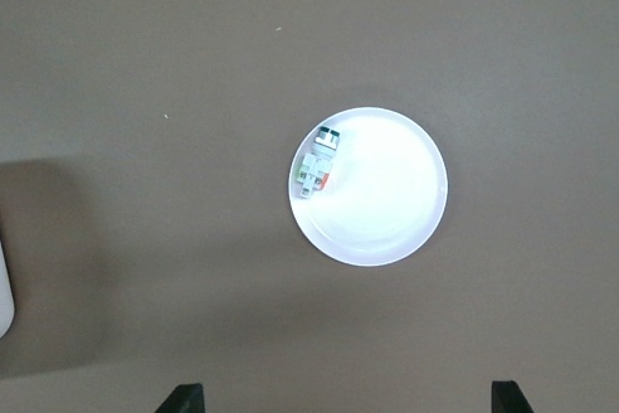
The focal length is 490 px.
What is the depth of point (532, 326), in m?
0.603
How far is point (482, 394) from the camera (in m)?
0.610
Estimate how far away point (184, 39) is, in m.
0.563
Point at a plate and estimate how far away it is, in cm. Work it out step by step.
Location: (379, 207)
Endpoints: (288, 186), (447, 186)
Apparent size = 447 − 288 = 159 px
Physical size ≈ 18.4 cm
Depth = focal length × physical size / apparent size = 490 × 18.4 / 159 = 56.7 cm
